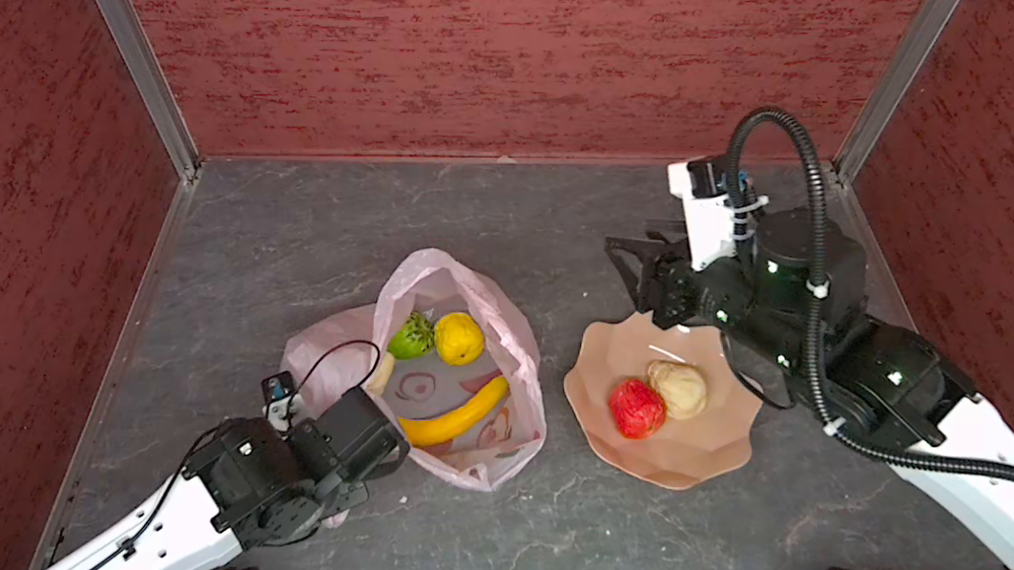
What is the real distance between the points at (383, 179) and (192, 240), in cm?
33.1
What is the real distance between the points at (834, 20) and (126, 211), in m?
1.134
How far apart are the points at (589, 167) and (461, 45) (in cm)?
32.7
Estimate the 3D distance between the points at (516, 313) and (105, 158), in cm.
64.7
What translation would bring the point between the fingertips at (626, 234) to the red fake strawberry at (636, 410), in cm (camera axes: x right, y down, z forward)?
5.3, 22.3, 20.0
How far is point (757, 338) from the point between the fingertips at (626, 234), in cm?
17.5
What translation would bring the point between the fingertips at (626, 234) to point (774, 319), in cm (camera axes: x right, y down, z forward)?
8.3, 6.3, -14.7
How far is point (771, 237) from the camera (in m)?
0.484
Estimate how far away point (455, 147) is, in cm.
125.2
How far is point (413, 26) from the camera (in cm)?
104.7
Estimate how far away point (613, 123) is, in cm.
120.3
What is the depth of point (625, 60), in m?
1.097
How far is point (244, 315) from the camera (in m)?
1.036
